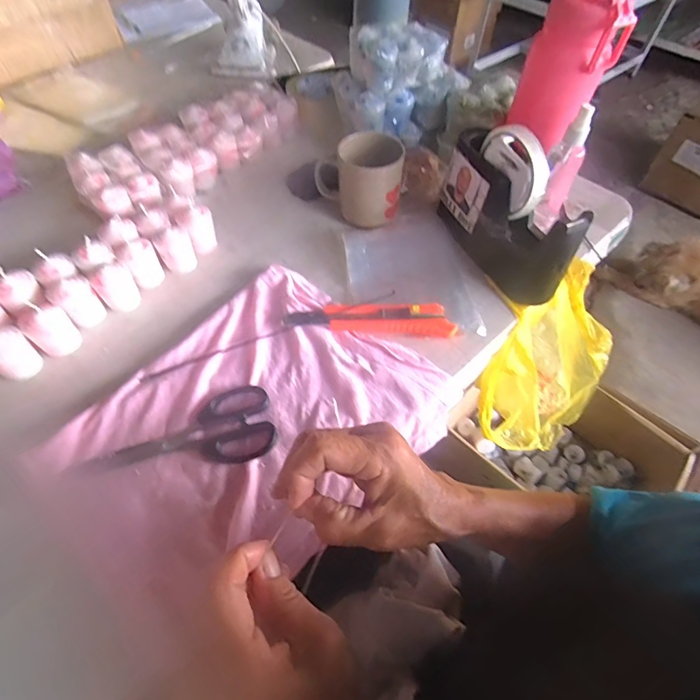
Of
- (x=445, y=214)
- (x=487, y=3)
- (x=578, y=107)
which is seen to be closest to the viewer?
(x=578, y=107)

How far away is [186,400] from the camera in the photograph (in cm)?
38.7

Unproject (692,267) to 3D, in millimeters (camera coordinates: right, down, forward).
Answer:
(1056, -255, 1314)

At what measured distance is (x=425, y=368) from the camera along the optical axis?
1.365ft

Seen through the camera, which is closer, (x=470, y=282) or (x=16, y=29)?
(x=470, y=282)

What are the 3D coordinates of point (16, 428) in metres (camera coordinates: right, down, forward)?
(-0.299, 0.070, 0.382)

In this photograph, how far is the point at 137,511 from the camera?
332 millimetres

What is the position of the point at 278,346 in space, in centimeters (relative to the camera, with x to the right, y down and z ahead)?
(-7.1, -0.4, 42.3)

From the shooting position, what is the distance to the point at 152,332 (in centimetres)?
44.3

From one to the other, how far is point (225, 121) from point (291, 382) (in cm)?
41.8

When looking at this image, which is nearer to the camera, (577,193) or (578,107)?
(578,107)

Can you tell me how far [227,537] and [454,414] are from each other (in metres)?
0.607

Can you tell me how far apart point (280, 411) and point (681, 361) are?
1.390m

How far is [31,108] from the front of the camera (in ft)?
2.291

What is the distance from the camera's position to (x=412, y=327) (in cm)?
42.8

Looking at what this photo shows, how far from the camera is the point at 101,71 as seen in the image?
80.3 cm

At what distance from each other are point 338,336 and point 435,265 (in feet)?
0.493

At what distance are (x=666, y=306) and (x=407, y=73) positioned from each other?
4.152ft

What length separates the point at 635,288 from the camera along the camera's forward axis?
1386 millimetres

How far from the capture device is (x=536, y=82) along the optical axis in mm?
457

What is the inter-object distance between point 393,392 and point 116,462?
24.4 centimetres

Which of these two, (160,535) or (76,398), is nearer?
(160,535)

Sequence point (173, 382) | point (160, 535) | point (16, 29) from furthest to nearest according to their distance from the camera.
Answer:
point (16, 29) → point (173, 382) → point (160, 535)
